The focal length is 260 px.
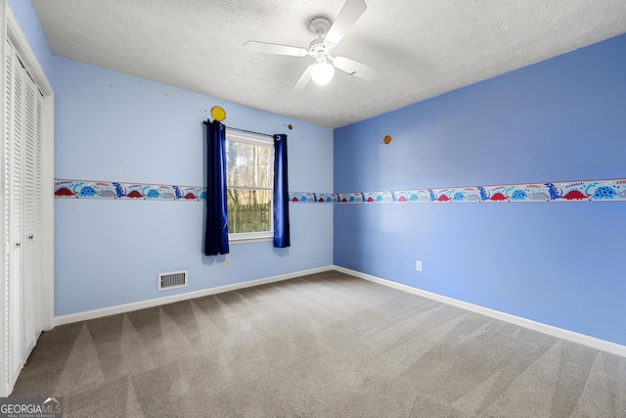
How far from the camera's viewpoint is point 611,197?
83.0 inches

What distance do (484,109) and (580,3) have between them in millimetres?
1109

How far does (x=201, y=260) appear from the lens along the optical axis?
127 inches

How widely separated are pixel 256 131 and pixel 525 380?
3.64 meters

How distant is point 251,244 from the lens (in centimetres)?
367

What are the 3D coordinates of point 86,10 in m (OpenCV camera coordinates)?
(-1.58, -1.38, 1.85)

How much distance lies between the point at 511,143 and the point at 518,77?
0.62 meters

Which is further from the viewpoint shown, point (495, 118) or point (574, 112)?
point (495, 118)

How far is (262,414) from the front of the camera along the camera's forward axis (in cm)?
143

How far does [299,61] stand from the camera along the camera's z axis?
2.44 meters

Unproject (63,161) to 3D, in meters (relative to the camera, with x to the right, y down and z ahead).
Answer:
(-2.31, -0.44, 2.44)

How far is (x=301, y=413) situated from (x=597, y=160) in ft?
9.57

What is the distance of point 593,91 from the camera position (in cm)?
218

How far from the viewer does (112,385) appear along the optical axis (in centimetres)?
164

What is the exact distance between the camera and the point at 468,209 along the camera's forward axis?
2.94 m

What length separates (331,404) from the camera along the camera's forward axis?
151 cm

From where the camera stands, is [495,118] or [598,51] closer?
[598,51]

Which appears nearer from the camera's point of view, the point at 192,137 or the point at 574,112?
the point at 574,112

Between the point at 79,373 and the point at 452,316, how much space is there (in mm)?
3115

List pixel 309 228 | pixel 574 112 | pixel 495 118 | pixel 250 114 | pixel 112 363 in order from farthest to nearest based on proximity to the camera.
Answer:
1. pixel 309 228
2. pixel 250 114
3. pixel 495 118
4. pixel 574 112
5. pixel 112 363

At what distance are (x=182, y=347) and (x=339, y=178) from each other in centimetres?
324

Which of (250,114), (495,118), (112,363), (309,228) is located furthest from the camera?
(309,228)

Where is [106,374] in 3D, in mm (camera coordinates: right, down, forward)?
(-1359, 1086, 1739)
